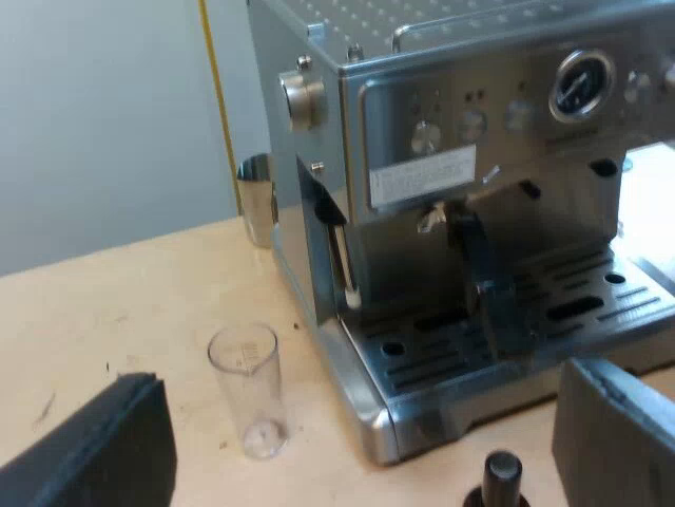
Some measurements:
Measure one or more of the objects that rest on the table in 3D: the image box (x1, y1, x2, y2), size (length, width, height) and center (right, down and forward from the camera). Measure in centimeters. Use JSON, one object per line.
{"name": "clear measuring cup", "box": [208, 323, 288, 459], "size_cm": [5.2, 4.9, 11.1], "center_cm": [-6.5, 11.3, 50.2]}

